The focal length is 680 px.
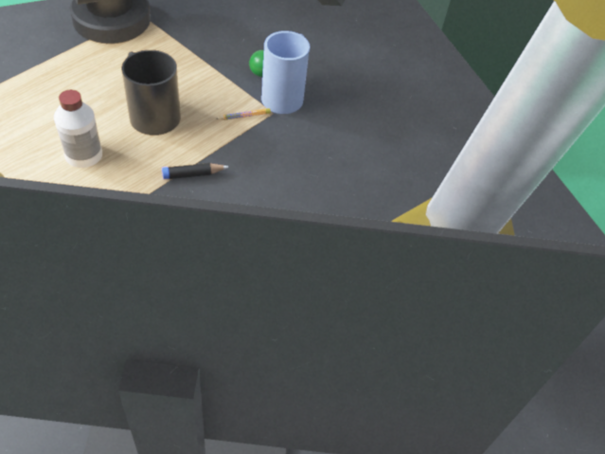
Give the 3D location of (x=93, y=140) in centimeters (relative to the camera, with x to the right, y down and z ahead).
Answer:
(-29.6, -12.2, 95.0)

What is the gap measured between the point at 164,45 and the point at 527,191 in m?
0.750

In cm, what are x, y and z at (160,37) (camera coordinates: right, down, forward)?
(-24.6, -32.8, 117.0)

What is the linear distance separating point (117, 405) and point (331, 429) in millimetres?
186

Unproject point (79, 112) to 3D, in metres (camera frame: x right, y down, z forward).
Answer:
(-0.303, -0.155, 0.911)

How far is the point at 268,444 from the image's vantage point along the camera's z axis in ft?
2.037

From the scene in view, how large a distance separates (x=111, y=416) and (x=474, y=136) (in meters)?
0.413

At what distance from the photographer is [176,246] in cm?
38.3

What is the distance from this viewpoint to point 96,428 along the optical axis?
73.6cm

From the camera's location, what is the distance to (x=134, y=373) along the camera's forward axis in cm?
49.4

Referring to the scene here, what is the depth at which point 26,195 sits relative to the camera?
0.357 metres

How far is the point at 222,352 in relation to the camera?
48.1 cm

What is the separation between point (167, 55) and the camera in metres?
0.993

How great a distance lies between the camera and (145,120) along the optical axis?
3.291ft

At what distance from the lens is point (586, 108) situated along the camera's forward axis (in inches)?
20.44
